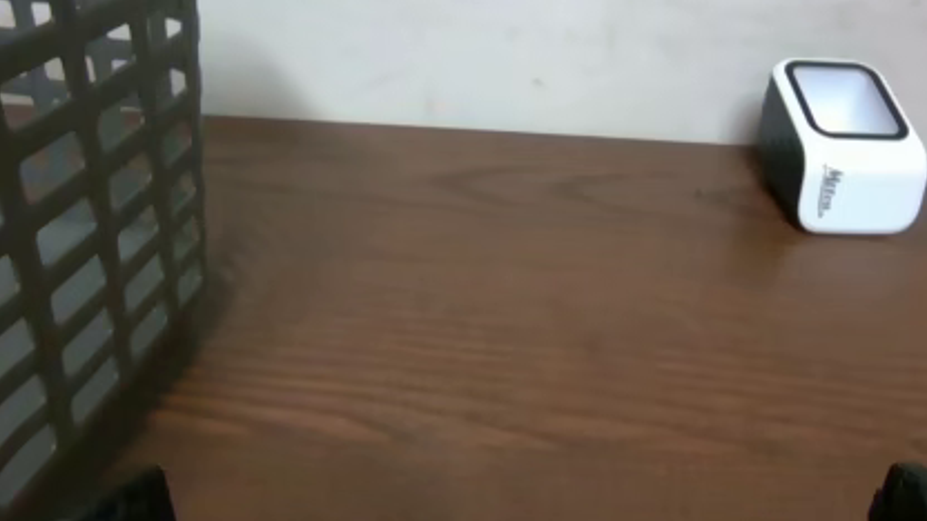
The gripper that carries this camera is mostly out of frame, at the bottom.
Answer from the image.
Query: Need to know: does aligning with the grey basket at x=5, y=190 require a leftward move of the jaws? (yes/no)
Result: Yes
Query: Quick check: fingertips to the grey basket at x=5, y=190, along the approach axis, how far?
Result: ~11.3 centimetres
